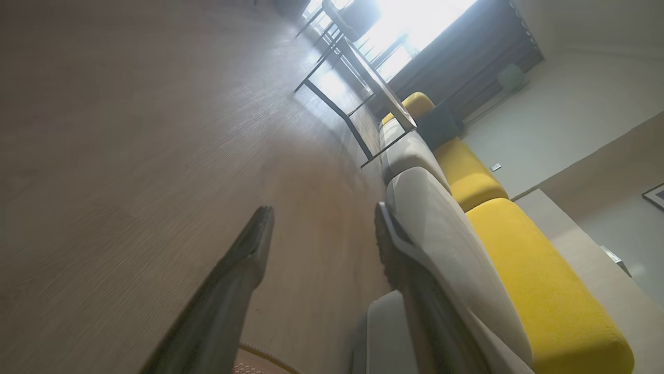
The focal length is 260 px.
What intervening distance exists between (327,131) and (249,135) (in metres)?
0.73

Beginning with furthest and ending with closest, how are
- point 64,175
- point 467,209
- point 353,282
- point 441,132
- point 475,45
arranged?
1. point 475,45
2. point 441,132
3. point 467,209
4. point 353,282
5. point 64,175

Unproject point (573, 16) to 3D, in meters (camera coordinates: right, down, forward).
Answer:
(2.628, -1.731, 2.569)

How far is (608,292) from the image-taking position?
1.22m

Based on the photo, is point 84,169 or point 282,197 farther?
point 282,197

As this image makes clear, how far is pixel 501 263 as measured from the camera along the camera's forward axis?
1.34m

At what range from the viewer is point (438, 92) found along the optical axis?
3365mm

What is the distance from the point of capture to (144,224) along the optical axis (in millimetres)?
547

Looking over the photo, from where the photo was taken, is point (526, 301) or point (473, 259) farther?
point (526, 301)

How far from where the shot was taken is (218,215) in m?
0.70

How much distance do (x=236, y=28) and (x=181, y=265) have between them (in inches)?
61.98

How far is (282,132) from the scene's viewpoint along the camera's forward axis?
1.24 m

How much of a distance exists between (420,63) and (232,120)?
3.00 metres

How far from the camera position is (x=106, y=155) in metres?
0.57

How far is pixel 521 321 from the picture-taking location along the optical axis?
1.00 m

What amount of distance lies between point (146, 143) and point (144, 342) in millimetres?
480

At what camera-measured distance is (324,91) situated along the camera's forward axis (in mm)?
2118

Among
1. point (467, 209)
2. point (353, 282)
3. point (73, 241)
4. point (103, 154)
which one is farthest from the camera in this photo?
point (467, 209)

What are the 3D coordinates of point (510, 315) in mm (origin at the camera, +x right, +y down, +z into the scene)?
(685, 524, 934)

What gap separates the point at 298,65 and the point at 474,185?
1.69m

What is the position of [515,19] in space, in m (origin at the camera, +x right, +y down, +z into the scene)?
(2.206, -1.877, 2.916)

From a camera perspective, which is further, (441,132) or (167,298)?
(441,132)

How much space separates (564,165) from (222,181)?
8.027 feet
